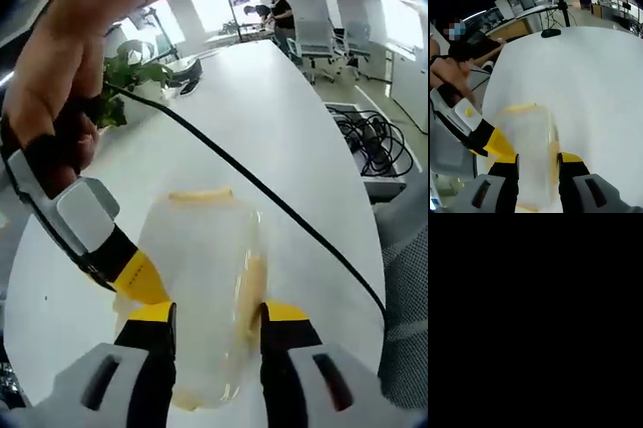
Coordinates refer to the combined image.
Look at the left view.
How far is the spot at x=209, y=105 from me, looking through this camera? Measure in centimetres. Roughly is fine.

around 43 centimetres

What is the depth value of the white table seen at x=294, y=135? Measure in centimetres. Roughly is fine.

around 27 centimetres

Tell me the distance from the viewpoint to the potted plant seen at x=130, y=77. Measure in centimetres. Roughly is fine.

around 39 centimetres

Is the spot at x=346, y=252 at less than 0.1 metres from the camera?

no

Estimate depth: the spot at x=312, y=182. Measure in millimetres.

around 220 millimetres

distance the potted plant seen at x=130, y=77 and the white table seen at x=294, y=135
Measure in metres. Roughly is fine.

around 0.47 metres

